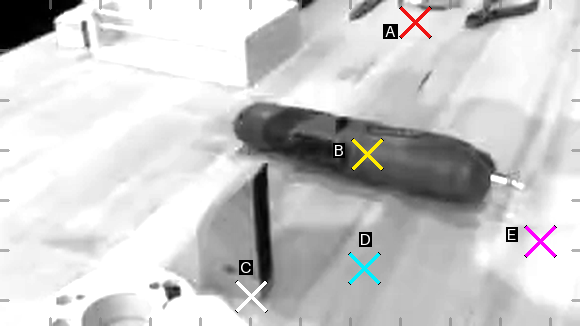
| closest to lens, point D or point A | point D |
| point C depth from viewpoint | 418 mm |
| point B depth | 508 mm |
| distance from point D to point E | 125 mm |
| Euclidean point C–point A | 517 mm |
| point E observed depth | 463 mm |
